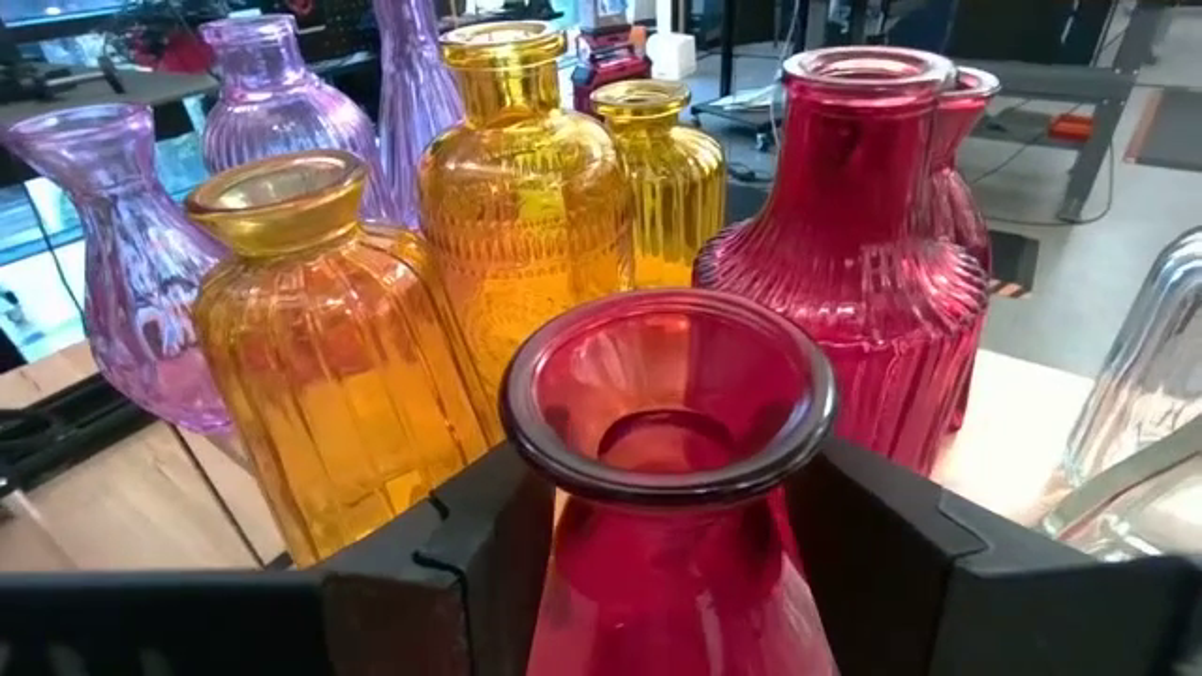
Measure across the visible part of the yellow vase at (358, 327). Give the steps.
Actual span ≈ 5.0 cm
Endpoints: (220, 388), (435, 294)
Apparent span = √((435 − 220)² + (388 − 294)²) = 235 px
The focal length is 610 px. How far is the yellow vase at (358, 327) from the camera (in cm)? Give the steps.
Distance = focal length × actual span / apparent span = 610 × 5.0 / 235 = 13.0 cm
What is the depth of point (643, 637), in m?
0.091
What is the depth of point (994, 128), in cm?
264.2
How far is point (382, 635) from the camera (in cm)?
4.4
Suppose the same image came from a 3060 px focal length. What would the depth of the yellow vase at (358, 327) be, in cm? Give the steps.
Distance = focal length × actual span / apparent span = 3060 × 5.0 / 235 = 65.1 cm
